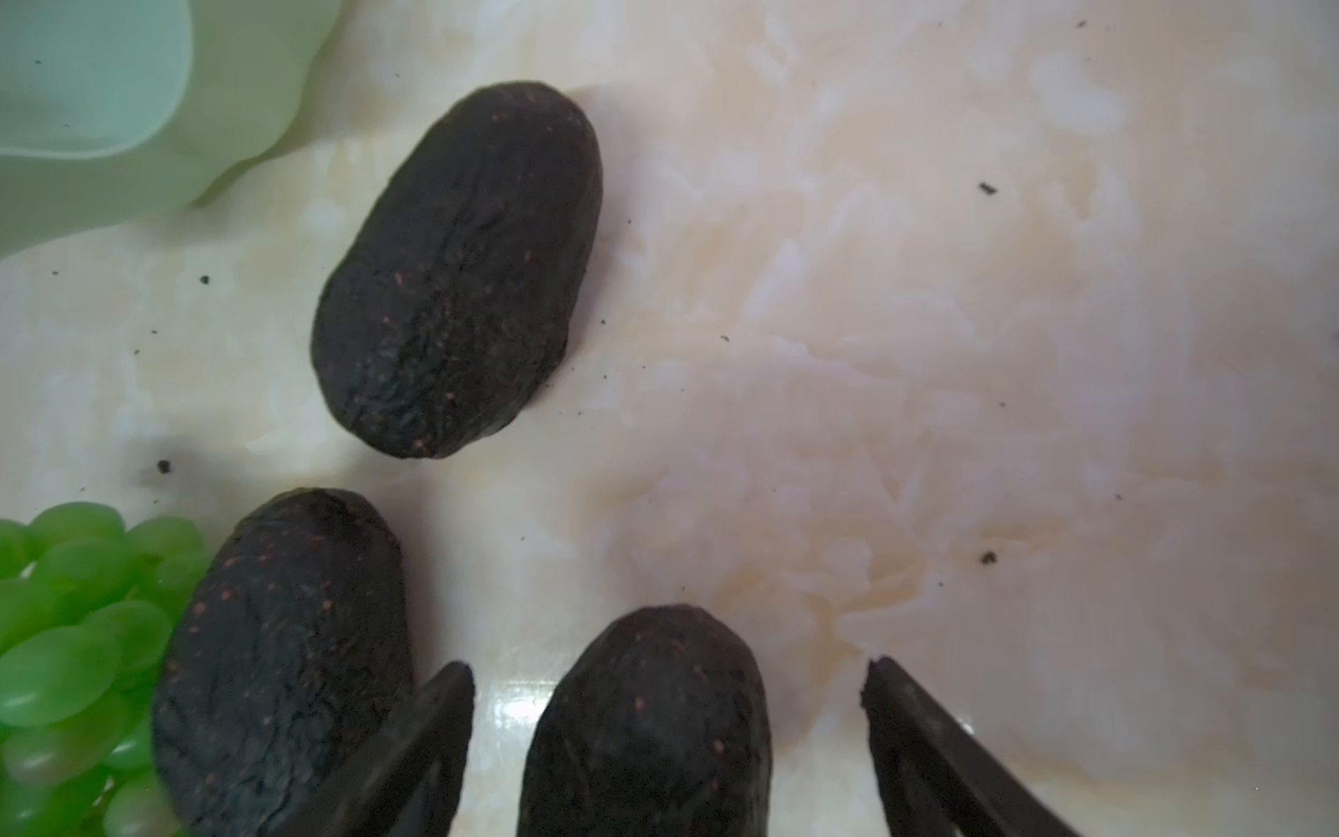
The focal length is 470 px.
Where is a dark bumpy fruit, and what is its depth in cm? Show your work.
Position in the image: (448, 298)
Endpoints: (368, 444), (576, 106)
Apparent span = sqrt((576 - 368)^2 + (444 - 106)^2) = 397 px
True span: about 8.9 cm
Distance = focal length * true span / apparent span = 470 * 8.9 / 397 = 10.5 cm
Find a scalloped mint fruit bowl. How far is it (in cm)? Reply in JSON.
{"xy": [174, 77], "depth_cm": 9.9}
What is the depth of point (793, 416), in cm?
12.9
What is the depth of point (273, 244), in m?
0.17
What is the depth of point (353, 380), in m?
0.10
